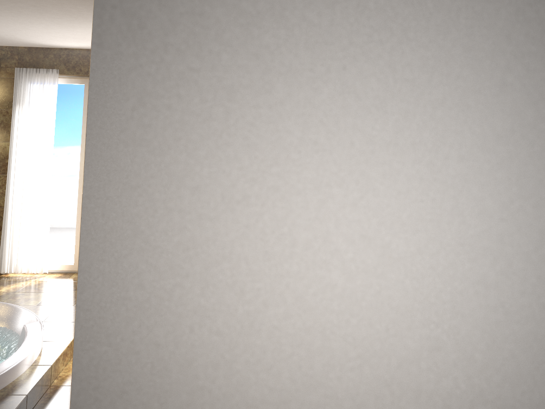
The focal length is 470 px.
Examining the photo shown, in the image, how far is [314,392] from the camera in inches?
64.8

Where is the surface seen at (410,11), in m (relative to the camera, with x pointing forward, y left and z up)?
(1.47, -0.46, 0.63)

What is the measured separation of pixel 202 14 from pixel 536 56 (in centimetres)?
113

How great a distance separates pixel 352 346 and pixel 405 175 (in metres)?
0.57

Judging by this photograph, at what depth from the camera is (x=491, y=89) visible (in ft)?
5.02

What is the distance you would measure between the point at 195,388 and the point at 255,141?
783 mm

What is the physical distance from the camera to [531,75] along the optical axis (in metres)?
1.53

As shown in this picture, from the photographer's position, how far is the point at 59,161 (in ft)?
61.4

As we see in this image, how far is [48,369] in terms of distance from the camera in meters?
3.22

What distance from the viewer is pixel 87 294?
1559 mm

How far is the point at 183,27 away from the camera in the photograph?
144cm

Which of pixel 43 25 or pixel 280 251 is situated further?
pixel 43 25

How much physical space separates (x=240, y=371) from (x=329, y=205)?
0.58 meters

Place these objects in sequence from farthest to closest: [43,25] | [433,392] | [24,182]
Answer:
[24,182] > [43,25] > [433,392]

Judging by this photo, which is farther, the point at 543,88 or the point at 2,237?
the point at 2,237

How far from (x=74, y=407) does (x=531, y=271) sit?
151 centimetres

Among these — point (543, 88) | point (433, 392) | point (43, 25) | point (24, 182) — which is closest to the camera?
point (543, 88)

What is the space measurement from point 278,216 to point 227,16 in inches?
26.5

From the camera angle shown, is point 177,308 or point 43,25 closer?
point 177,308

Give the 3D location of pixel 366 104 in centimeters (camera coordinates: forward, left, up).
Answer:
(151, -31, 32)

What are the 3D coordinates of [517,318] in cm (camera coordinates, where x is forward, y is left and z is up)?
(165, -79, -36)

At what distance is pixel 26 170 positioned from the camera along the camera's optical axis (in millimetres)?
5176

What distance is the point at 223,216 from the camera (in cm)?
155
